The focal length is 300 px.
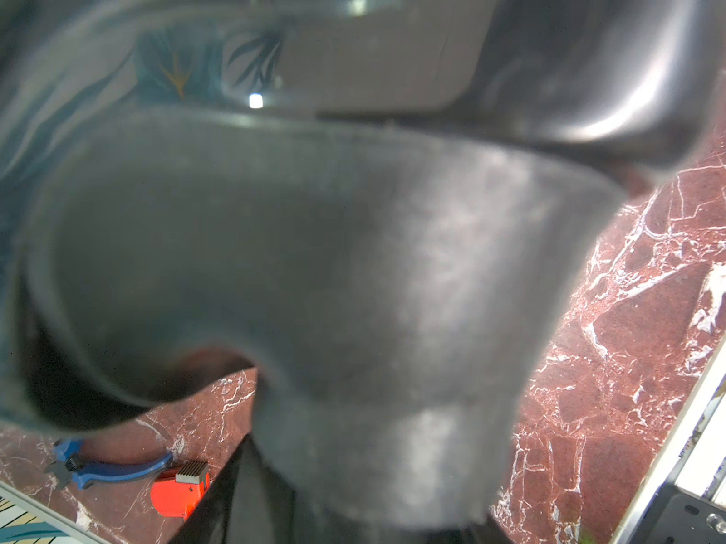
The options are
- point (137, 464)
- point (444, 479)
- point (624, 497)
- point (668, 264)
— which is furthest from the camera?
point (137, 464)

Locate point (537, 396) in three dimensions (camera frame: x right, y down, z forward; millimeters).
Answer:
(156, 105, 290)

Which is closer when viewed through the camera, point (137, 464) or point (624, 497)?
point (624, 497)

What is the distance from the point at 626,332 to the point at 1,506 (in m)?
0.771

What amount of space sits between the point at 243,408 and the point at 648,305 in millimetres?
379

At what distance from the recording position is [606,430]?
0.953ft

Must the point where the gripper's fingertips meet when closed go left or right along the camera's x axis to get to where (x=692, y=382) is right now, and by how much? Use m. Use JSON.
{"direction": "right", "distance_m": 0.284}

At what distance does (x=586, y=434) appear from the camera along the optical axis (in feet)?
0.956

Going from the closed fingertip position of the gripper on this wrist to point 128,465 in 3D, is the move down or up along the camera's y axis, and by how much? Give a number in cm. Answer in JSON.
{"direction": "down", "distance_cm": 15.1}

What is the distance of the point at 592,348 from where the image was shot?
0.284m

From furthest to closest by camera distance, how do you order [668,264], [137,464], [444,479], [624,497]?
[137,464]
[624,497]
[668,264]
[444,479]

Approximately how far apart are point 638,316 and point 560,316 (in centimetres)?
6.1

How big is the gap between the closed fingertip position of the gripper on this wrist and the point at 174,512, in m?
0.329

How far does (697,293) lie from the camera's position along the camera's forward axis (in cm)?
27.6

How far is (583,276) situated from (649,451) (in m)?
0.157

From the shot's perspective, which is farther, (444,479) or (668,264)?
(668,264)

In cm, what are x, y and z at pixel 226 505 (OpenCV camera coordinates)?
(-2.9, 4.7, 6.3)

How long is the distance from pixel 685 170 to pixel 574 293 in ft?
0.401

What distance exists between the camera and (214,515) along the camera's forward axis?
2.39 inches

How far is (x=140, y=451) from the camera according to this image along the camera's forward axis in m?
0.317

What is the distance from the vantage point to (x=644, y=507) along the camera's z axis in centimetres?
29.5

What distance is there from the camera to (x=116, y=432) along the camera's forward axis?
0.317 metres

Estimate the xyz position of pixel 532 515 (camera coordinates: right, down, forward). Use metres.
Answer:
(0.157, 0.214, 0.301)

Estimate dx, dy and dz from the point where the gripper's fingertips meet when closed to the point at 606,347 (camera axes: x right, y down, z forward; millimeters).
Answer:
(218, 12, 189)

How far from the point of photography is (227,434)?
0.309 metres

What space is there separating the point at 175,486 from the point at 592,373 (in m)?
0.409

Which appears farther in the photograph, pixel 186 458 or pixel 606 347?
pixel 186 458
